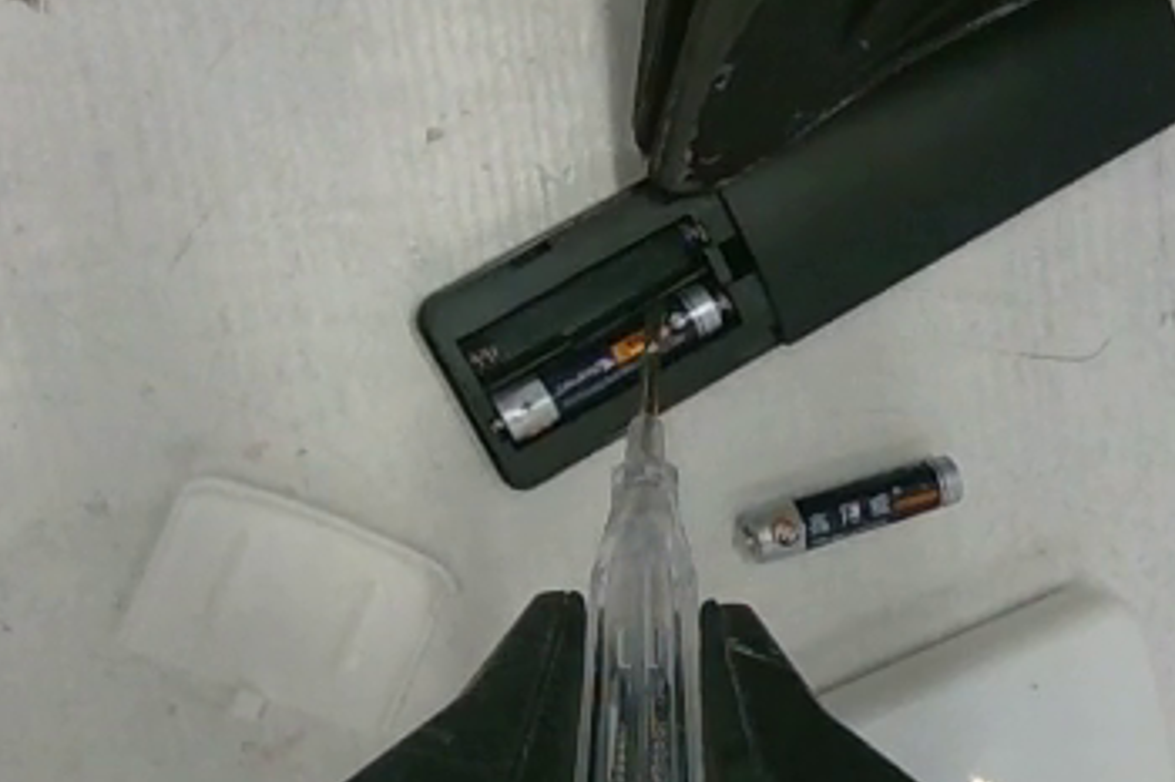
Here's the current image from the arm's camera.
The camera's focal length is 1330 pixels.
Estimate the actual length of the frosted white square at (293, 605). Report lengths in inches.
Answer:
Around 2 in, longest side.
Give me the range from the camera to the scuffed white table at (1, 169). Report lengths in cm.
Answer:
The depth is 21 cm.
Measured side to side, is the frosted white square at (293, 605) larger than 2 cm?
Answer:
yes
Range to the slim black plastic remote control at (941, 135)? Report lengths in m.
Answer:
Roughly 0.24 m from the viewpoint.
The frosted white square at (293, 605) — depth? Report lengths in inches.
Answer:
Roughly 9 in.
